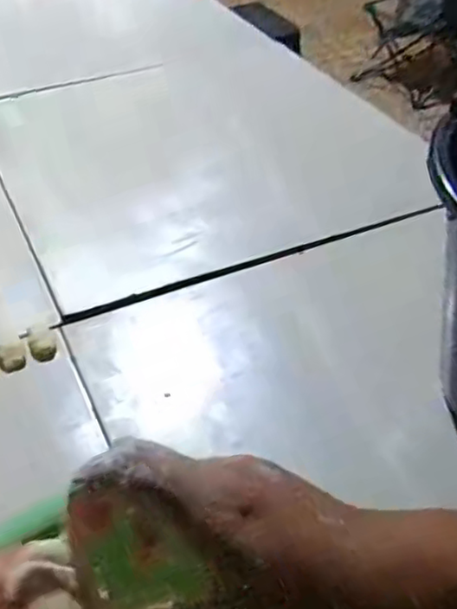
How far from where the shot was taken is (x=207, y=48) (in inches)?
43.37

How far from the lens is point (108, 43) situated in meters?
1.158

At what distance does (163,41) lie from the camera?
3.728ft

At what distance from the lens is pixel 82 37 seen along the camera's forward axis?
1185 millimetres

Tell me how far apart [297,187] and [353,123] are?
3.50 inches

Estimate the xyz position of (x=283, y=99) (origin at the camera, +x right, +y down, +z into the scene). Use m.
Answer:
(0.070, -0.267, 0.908)

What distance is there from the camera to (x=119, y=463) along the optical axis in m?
0.232

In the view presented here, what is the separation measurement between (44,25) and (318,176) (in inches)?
28.95

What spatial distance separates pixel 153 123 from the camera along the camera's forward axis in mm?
915

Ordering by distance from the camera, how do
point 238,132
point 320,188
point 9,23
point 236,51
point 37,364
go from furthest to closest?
point 9,23
point 236,51
point 238,132
point 320,188
point 37,364

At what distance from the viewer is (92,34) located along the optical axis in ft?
3.917

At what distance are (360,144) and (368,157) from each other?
2.6 centimetres

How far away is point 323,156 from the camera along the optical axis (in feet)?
2.513

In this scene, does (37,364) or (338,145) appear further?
(338,145)

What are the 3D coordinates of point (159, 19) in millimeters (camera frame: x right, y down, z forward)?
(-124, -494, 1203)

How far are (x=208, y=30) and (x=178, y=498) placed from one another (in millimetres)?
1053

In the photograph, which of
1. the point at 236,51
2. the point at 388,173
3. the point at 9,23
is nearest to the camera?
the point at 388,173

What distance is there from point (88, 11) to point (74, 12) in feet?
0.094

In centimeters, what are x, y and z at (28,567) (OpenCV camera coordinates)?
(-7.5, 9.9, 23.2)

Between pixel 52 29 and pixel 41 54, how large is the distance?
10.4 cm

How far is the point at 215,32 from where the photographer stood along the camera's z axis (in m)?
1.139

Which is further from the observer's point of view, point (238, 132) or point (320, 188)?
point (238, 132)

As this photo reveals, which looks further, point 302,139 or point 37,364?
point 302,139
